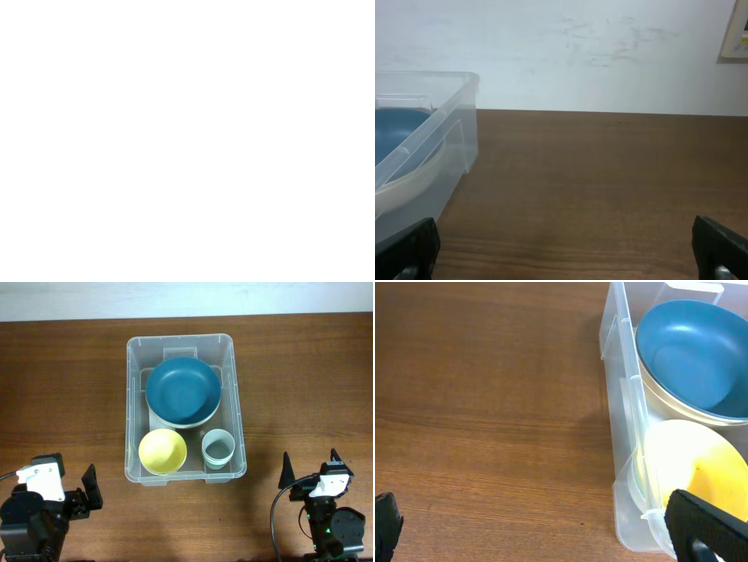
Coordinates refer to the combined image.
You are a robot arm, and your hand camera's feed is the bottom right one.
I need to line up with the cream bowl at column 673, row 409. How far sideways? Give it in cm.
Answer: 16.9 cm right, roughly.
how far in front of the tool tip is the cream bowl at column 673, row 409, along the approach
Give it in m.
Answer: About 0.237 m, forward only.
